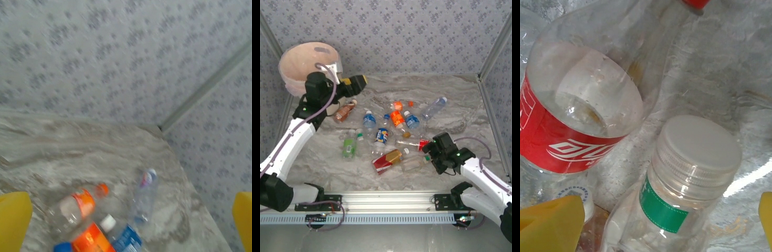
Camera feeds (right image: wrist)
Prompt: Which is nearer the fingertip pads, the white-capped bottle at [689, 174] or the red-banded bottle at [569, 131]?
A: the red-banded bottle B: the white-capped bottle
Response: B

